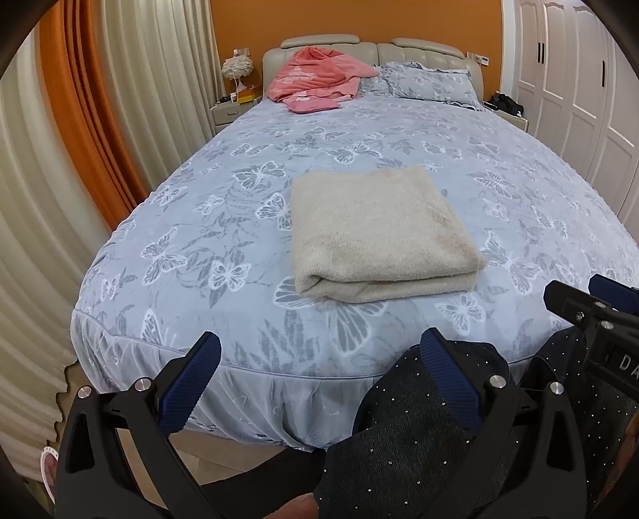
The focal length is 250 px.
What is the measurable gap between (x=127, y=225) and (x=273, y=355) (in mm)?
543

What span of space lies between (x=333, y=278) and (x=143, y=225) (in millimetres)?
476

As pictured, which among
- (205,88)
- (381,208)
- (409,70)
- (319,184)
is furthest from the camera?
(205,88)

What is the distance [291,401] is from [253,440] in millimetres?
213

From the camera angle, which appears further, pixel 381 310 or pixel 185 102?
pixel 185 102

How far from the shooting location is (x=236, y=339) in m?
0.272

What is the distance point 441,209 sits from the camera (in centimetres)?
30.2

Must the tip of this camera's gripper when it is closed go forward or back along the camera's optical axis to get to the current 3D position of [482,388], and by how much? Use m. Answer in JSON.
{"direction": "back", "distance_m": 0.071}

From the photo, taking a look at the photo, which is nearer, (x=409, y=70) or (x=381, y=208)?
(x=381, y=208)

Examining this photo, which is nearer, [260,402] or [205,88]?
[260,402]

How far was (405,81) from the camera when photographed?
3.894 feet

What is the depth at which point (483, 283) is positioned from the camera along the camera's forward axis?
0.944 ft

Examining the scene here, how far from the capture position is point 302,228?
30.4cm

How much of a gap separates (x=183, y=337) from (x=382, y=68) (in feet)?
5.981

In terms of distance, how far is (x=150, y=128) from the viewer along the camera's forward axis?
1.072 m

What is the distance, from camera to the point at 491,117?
1.032 meters

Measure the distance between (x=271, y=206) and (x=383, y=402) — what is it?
37.6 centimetres

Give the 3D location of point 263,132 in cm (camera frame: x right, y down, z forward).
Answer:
(-20.4, -46.6, 80.1)

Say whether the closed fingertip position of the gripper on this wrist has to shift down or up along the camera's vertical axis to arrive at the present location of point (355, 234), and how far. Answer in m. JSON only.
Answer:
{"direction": "up", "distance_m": 0.064}

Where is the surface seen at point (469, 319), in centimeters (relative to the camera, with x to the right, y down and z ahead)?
(18.6, 7.5, 25.5)

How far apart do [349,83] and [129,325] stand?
1.550 m

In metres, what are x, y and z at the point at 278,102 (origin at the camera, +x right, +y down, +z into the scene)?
(-0.241, -0.934, 1.239)

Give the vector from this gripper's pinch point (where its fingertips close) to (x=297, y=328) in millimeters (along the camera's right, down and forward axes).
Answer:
(-24, 45, 144)

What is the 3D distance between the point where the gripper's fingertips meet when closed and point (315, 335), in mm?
147

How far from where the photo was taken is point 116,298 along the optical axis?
12.69 inches

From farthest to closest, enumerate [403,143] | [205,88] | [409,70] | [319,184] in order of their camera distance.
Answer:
[205,88] > [409,70] > [403,143] > [319,184]

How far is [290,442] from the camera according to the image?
0.304 meters
